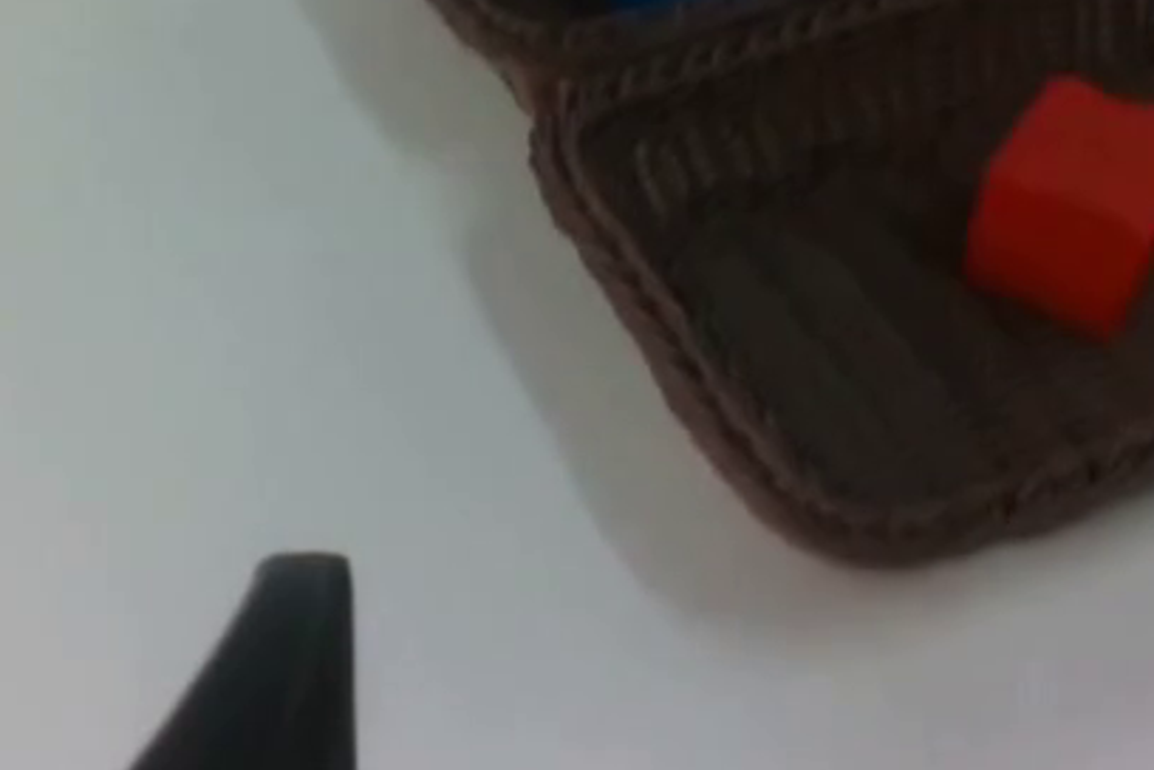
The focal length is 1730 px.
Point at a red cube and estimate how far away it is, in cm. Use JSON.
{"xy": [1093, 176], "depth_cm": 50.2}
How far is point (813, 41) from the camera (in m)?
0.554
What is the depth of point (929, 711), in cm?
45.9
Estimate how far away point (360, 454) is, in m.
0.530
